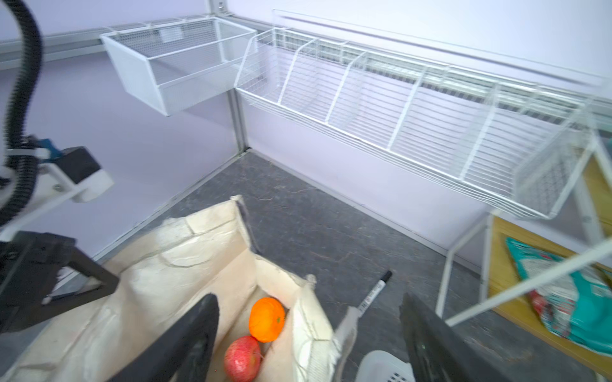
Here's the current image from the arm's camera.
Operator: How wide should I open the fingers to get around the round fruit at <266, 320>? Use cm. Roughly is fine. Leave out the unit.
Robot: 6
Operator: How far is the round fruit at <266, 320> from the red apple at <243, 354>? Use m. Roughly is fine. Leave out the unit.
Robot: 0.06
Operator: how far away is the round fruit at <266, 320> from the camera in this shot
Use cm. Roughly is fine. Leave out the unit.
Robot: 39
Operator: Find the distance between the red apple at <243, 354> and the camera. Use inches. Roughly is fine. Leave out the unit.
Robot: 14
